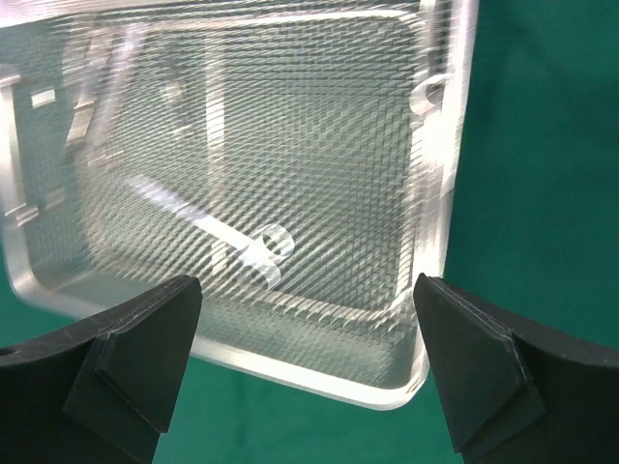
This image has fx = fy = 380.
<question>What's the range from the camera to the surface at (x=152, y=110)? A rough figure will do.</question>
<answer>Roughly 0.31 m.</answer>
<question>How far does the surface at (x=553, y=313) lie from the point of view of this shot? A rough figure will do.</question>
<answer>I'd say 0.23 m.</answer>
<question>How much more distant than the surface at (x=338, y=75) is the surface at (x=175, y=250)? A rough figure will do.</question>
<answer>Close to 0.09 m.</answer>
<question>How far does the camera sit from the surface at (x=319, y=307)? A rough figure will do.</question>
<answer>About 0.29 m.</answer>
